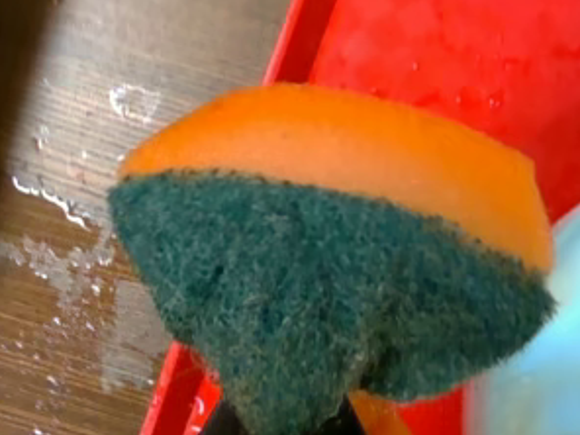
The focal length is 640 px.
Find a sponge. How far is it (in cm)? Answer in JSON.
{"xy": [332, 220], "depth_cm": 7.8}
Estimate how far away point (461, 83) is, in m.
0.233
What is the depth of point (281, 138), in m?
0.084
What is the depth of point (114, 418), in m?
0.244
